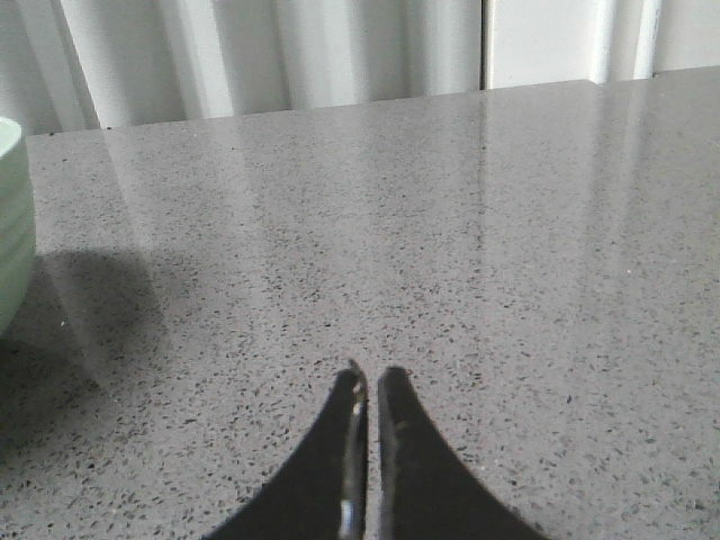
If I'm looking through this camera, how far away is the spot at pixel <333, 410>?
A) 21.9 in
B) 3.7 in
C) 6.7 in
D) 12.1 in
B
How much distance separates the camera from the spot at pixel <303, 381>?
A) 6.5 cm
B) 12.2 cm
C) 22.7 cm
C
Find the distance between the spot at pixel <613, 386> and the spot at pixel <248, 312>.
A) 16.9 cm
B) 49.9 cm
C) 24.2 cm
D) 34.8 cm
A
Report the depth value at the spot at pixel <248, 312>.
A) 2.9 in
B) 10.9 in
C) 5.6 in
B
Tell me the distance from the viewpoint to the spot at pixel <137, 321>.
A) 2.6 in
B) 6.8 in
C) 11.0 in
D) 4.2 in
C
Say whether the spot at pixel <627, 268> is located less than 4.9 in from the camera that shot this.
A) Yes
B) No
B
